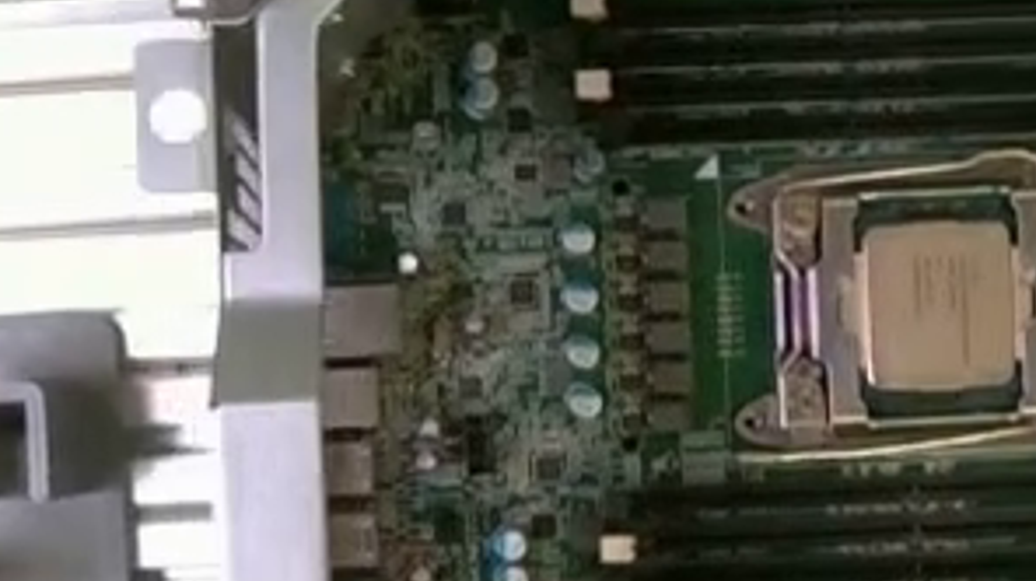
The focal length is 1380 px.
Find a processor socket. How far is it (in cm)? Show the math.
Pixel: (932, 285)
Edge pixels: (918, 163), (932, 449)
Span in the image = sqrt((932 - 918)^2 + (449 - 163)^2) = 286 px
Real span: about 7.4 cm
Depth = focal length * real span / span in the image = 1380 * 7.4 / 286 = 35.7 cm
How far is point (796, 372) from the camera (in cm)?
35.4
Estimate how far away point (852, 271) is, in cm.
35.1
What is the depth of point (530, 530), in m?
0.36
